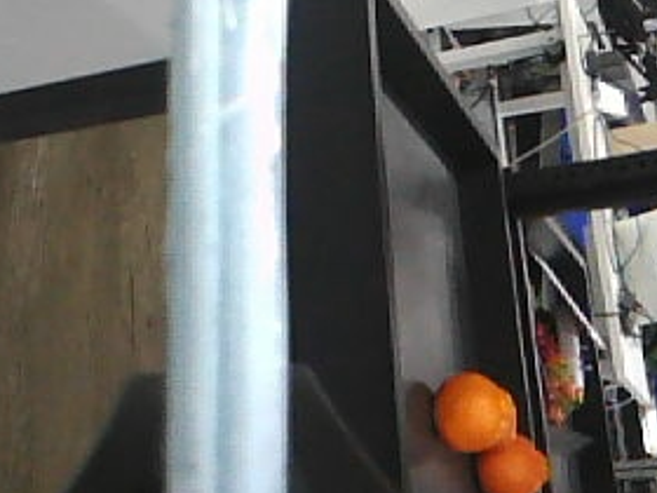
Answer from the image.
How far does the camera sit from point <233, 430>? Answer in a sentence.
Relative to the camera, point <233, 430> sits at a depth of 8.8 centimetres.
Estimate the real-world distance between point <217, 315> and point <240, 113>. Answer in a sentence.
Point <217, 315> and point <240, 113> sit about 1.7 centimetres from each other.
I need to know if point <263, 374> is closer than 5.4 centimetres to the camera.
No
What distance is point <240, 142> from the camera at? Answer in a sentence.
Point <240, 142> sits 9.2 centimetres from the camera.
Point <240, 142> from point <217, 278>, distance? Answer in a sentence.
The segment joining point <240, 142> and point <217, 278> has a length of 1.1 centimetres.
